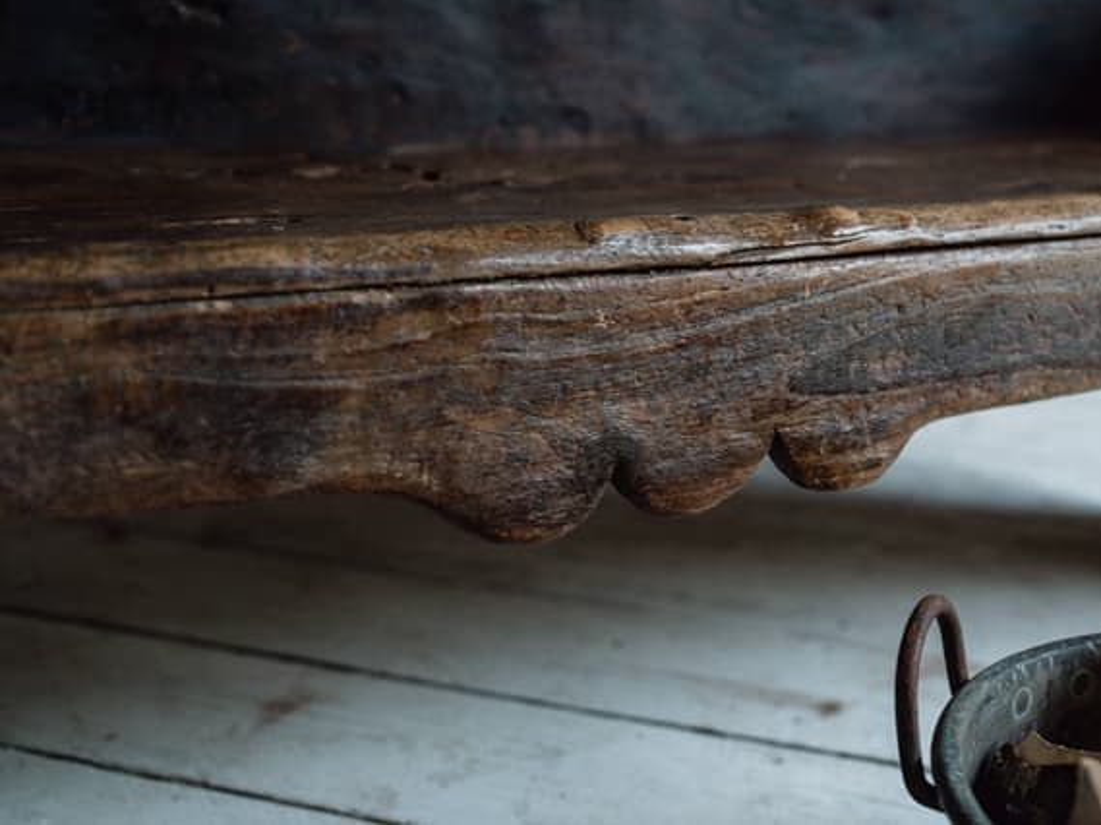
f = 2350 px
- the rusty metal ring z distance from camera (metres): 1.3
